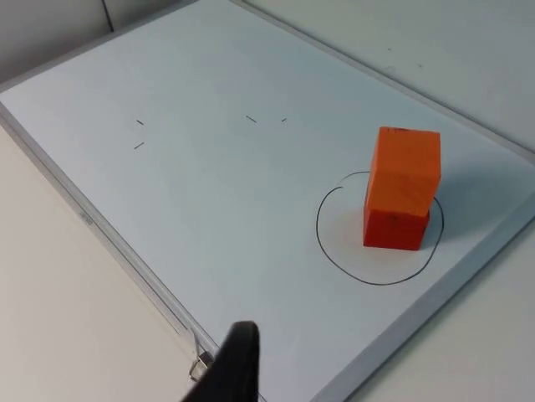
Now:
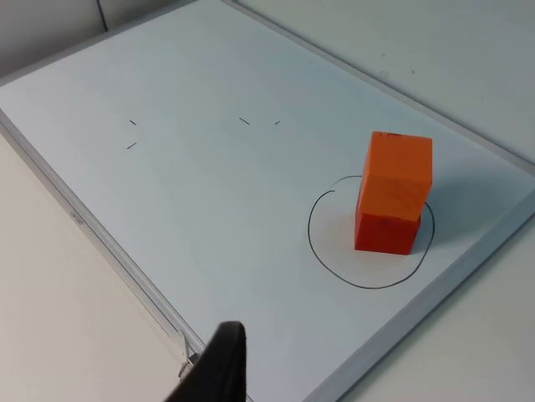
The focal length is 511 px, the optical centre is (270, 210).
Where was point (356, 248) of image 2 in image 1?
[365, 244]
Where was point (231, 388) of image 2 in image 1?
on the gripper
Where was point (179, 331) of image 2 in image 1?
[188, 329]
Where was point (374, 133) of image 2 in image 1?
[381, 129]
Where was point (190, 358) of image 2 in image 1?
[200, 356]
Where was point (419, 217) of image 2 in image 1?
[428, 212]
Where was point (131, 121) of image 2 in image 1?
[138, 121]
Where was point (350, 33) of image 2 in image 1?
[355, 28]
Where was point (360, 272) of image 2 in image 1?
[369, 268]
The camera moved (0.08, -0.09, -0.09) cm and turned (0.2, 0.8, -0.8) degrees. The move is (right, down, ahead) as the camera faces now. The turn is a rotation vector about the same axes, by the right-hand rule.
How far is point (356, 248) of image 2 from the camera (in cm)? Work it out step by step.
In image 1: (365, 244)
Lens distortion: small
With the camera's turn undone = (365, 244) rotated by (-0.2, -0.8, 0.8) degrees = (357, 247)
Shift in x = 357 − 356 = 1 px, too small to triangulate
Depth by eye ≈ 48.0 cm
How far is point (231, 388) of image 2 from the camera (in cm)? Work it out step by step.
In image 1: it moves with the camera, so can't triangulate
Depth by eye ≈ 8.4 cm
